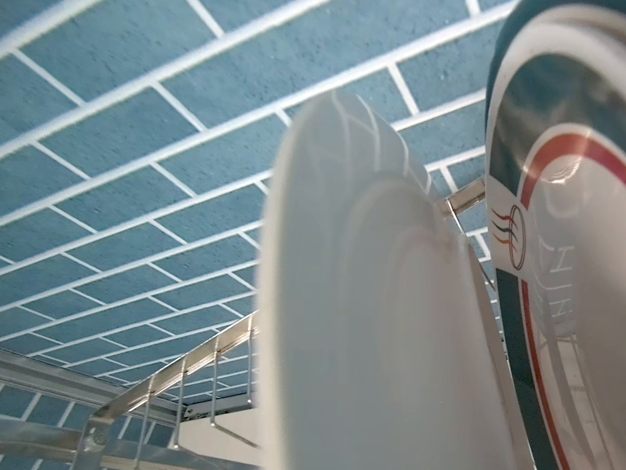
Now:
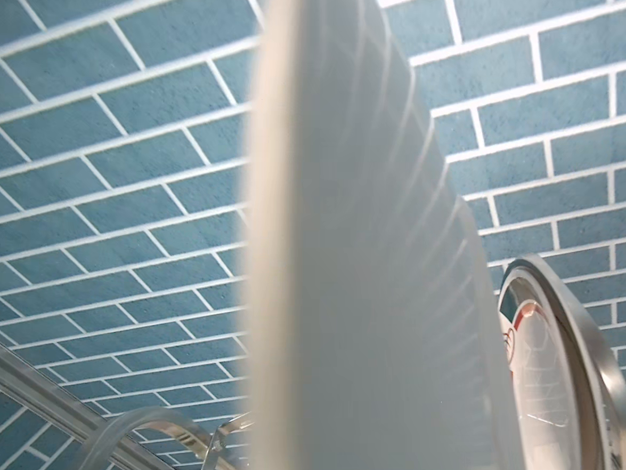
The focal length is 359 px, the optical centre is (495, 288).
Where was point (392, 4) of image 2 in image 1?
out of view
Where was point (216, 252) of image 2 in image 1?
[39, 143]
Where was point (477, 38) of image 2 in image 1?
out of view
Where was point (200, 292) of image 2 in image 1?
[64, 210]
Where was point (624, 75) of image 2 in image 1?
out of view
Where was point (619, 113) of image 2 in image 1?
out of view
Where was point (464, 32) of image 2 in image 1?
out of view
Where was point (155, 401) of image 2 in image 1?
[110, 347]
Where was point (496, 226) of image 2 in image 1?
[480, 19]
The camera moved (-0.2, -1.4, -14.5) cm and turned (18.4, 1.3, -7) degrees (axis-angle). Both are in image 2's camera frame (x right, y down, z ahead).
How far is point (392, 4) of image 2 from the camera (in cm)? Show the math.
Same point in image 1: out of view, so can't triangulate
Depth ≈ 28.9 cm
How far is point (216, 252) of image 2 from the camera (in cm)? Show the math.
Same point in image 1: (39, 143)
Lens distortion: small, but non-square pixels can throw off triangulation
Depth ≈ 43.0 cm
